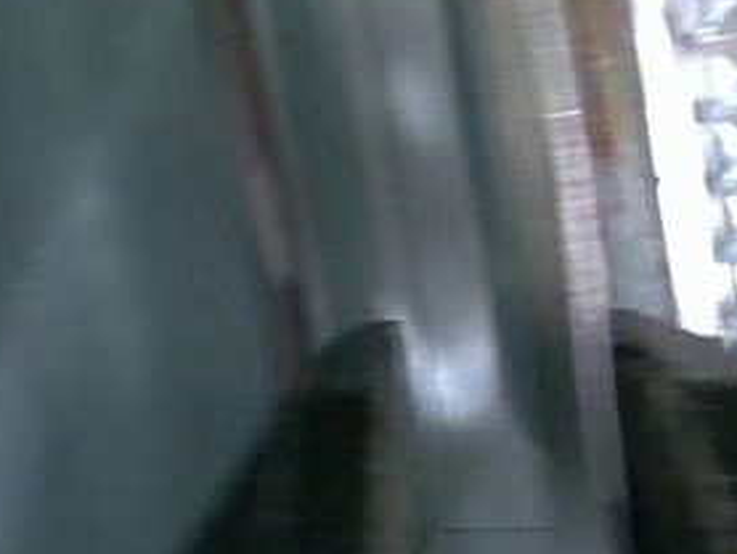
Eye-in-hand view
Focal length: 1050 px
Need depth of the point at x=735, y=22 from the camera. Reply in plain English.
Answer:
Seen from the camera, the point at x=735, y=22 lies at a depth of 0.230 m.
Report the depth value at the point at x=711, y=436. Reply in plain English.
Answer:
Relative to the camera, the point at x=711, y=436 sits at a depth of 0.071 m.
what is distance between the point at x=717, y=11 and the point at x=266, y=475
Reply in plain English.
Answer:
Measured in 3D, the distance from the point at x=717, y=11 to the point at x=266, y=475 is 0.193 m.
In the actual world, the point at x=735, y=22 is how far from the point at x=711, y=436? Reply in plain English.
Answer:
As the crow flies, the point at x=735, y=22 to the point at x=711, y=436 is 0.182 m.
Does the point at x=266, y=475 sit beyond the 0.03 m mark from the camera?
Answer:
yes
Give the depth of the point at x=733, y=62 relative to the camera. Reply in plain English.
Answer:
From where the picture was taken, the point at x=733, y=62 is about 0.235 m away.
